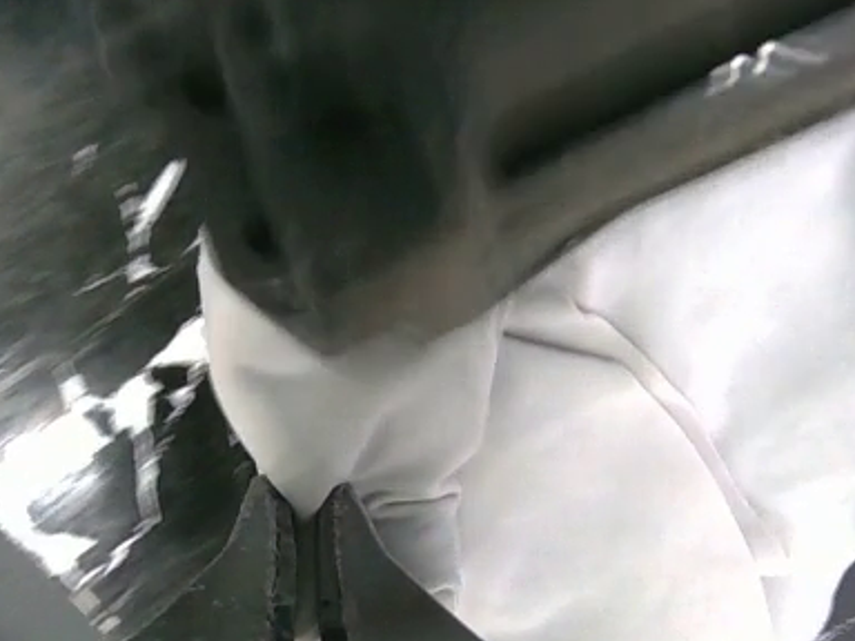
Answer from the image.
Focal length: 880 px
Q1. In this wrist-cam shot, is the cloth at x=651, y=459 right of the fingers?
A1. Yes.

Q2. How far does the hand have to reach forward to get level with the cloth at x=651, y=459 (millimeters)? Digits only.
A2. 11

